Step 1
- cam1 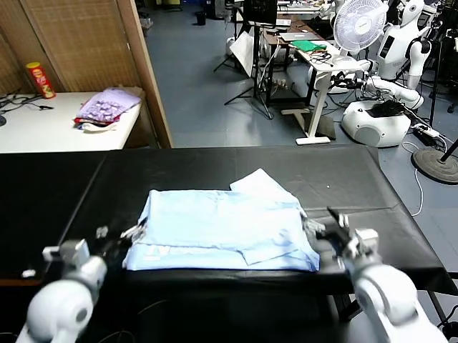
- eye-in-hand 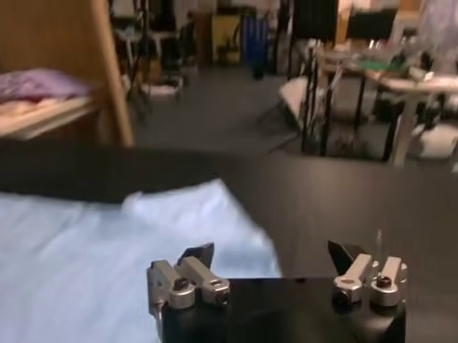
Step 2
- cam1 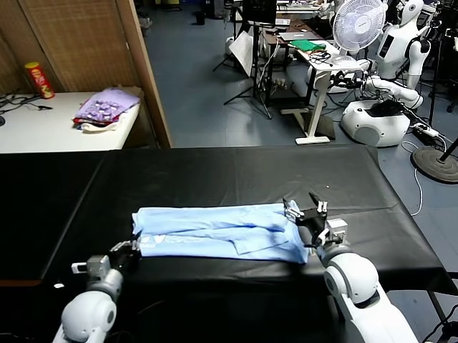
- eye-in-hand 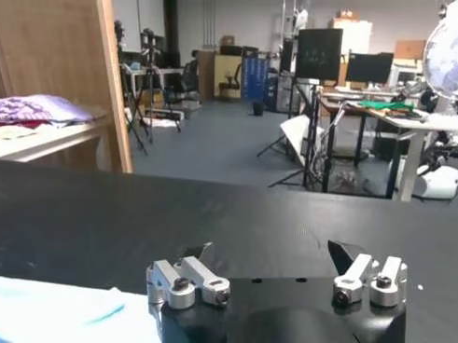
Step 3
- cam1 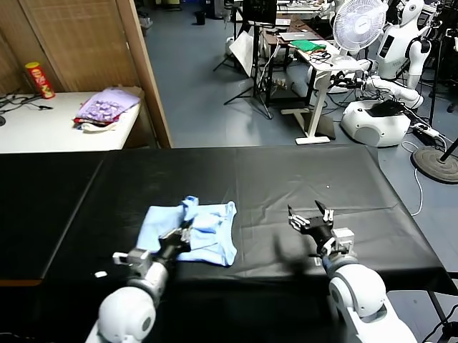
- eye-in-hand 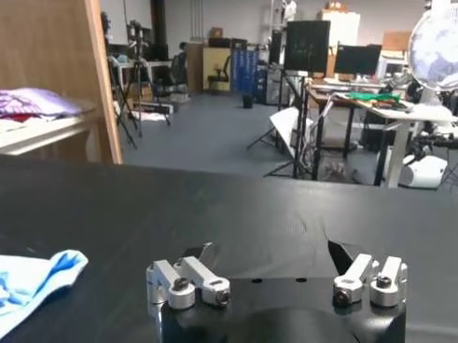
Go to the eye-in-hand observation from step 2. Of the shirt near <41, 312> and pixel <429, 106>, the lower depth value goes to the shirt near <41, 312>.
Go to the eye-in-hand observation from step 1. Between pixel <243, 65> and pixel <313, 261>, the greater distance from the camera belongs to pixel <243, 65>.
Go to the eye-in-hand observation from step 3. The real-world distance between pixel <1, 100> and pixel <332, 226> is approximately 100 cm.
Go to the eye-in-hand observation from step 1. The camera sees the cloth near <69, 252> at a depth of 40 cm.
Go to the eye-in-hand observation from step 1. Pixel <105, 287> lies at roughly 35 cm from the camera.
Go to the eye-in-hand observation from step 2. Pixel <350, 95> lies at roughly 261 cm from the camera.
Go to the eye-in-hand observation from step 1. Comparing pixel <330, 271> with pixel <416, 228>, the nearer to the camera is pixel <330, 271>.
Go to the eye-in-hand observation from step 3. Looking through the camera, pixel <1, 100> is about 96 cm away.
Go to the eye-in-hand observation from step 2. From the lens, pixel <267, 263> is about 38 cm away.
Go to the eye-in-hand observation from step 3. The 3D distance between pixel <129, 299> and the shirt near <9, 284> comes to 13 cm.
